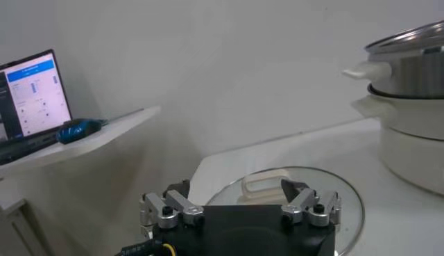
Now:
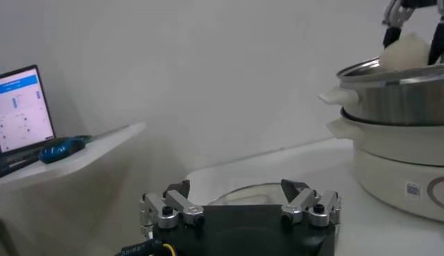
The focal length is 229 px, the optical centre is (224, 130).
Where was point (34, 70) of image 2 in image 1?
[50, 55]
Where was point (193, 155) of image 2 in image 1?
[208, 140]
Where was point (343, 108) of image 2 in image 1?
[370, 85]
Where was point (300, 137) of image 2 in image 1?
[318, 121]
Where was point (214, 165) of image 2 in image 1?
[229, 150]
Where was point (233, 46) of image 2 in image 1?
[249, 26]
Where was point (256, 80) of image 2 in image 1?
[273, 61]
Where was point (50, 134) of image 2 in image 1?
[68, 119]
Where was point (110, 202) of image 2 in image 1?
[127, 186]
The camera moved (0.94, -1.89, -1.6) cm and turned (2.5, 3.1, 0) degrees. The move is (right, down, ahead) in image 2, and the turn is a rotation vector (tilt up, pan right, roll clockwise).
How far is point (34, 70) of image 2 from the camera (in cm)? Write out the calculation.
In image 1: (50, 55)
Lens distortion: small
Corrected for the turn = (50, 55) rotated by (-2.5, -3.1, 0) degrees = (32, 63)
Disparity in y = 63 - 70 = -7 px, too small to triangulate
Depth ≈ 70.0 cm
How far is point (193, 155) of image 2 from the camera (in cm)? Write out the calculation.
In image 1: (208, 140)
Lens distortion: small
Corrected for the turn = (208, 140) rotated by (-2.5, -3.1, 0) degrees = (195, 150)
Disparity in y = 150 - 155 = -5 px, too small to triangulate
Depth ≈ 77.1 cm
